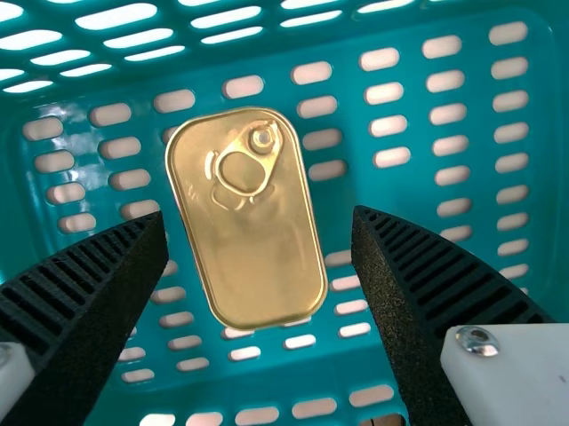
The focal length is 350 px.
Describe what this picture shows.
Seen from above, a robot gripper's ridged black fingers are on either side of a rounded rectangular gold tin with a ring pull, inside a teal basket with slotted holes.

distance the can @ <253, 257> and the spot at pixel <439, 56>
149 mm

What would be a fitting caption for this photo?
A gold-coloured tin lies in a teal plastic basket between two black gripper fingers.

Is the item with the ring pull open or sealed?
It looks sealed, with its ring pull still lying flat on the lid.

